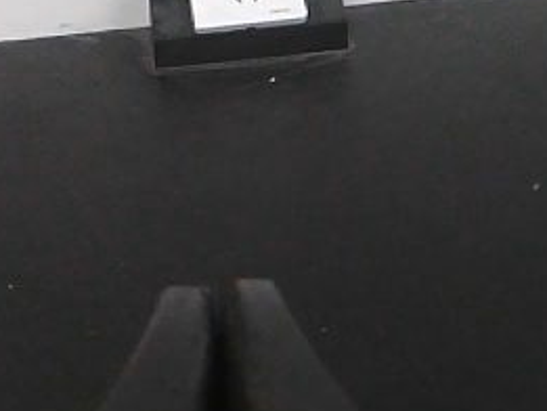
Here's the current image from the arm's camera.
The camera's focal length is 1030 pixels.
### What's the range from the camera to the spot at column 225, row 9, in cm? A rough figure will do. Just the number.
75

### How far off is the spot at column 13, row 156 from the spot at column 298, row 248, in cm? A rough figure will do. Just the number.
21

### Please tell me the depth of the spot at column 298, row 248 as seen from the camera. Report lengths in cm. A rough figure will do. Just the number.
56

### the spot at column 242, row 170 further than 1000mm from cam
no

